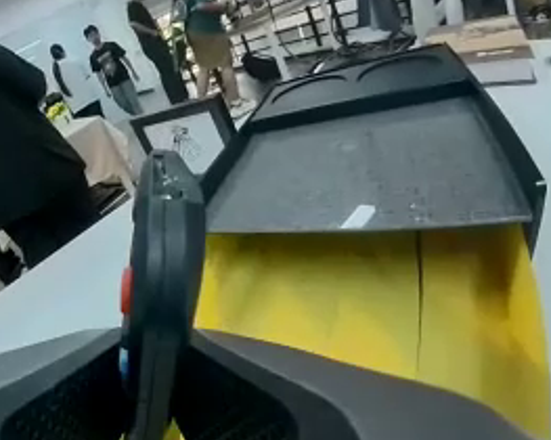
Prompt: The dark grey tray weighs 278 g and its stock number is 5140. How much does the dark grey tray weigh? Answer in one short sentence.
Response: The dark grey tray weighs 278 g.

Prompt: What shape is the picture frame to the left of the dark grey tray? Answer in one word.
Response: Rectangular

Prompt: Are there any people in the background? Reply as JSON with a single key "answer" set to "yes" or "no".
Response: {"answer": "yes"}

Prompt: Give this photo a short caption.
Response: Gripper near a dark tray in a busy room

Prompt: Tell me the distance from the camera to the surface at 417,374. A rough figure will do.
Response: about 6 inches

